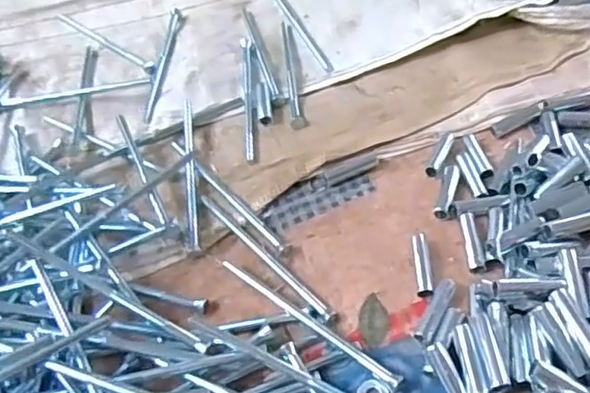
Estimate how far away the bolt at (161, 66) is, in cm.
55.1
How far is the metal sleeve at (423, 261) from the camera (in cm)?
39.4
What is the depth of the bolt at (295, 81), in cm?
52.8
